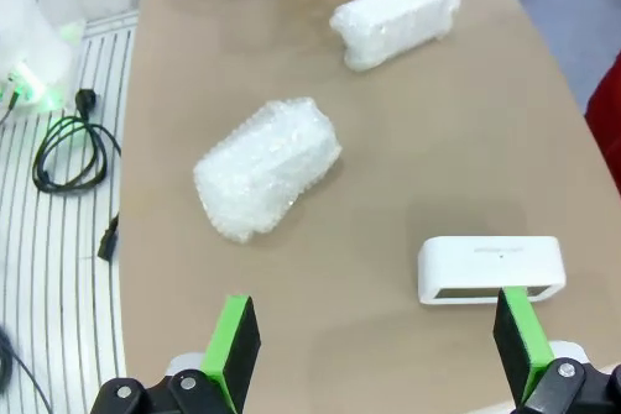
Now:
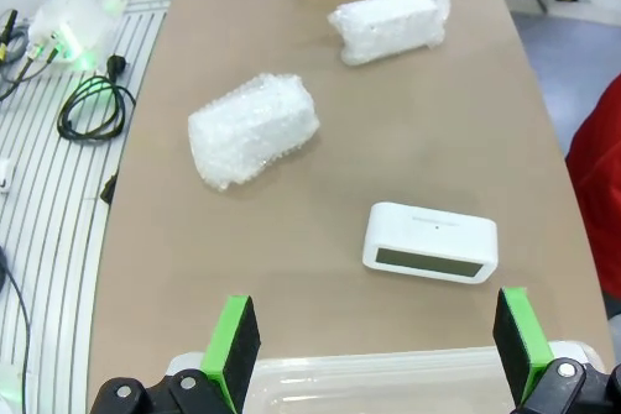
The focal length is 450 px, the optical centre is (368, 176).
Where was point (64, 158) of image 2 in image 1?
[48, 215]
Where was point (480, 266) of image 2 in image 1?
[547, 287]
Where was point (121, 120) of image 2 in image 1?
[103, 163]
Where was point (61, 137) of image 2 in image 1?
[39, 192]
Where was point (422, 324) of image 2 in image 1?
[491, 354]
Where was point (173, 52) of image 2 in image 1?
[152, 82]
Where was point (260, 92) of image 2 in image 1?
[272, 125]
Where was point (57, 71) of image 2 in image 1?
[21, 115]
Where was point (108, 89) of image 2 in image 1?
[81, 129]
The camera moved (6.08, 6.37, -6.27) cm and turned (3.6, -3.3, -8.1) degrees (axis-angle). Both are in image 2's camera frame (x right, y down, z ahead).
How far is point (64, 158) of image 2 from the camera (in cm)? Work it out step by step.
Match in image 1: (48, 215)
Lens distortion: too large to triangulate
Depth by eye ~ 68.1 cm
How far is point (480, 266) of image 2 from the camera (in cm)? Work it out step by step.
Match in image 1: (547, 287)
Lens distortion: too large to triangulate
Depth by eye ~ 43.9 cm
